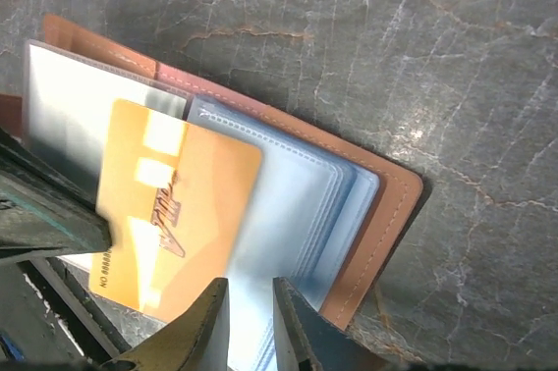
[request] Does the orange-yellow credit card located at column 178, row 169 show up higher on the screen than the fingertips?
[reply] Yes.
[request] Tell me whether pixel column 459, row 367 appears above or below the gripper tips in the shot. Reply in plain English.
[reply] In the shot, pixel column 459, row 367 is below the gripper tips.
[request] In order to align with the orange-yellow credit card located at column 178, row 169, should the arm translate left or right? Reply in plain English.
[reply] For alignment with the orange-yellow credit card located at column 178, row 169, the direction of travel is left.
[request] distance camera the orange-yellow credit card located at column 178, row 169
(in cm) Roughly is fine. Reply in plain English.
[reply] The scene depth at the orange-yellow credit card located at column 178, row 169 is 15 cm.
